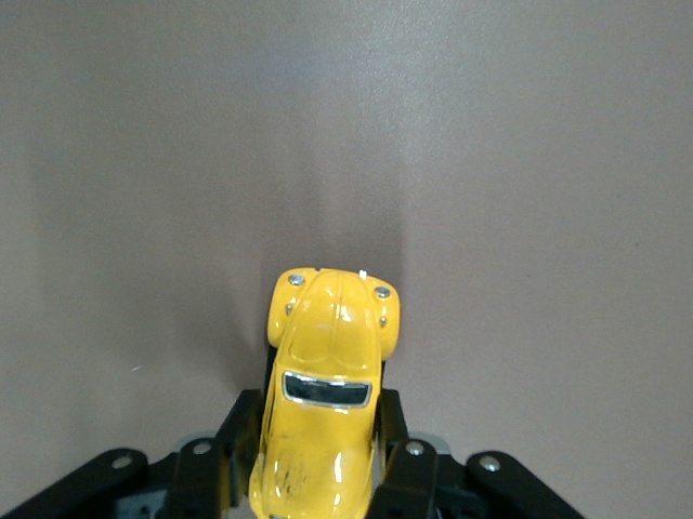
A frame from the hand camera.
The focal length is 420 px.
<question>How far from the camera would you say the spot at pixel (x=640, y=468) is?</question>
<answer>Approx. 7 in.</answer>
<question>Tell me the distance from the camera to the spot at pixel (x=220, y=180).</question>
<answer>Approx. 6 in.</answer>
<question>Say the depth of the spot at pixel (x=566, y=458).</question>
<answer>Approx. 7 in.</answer>
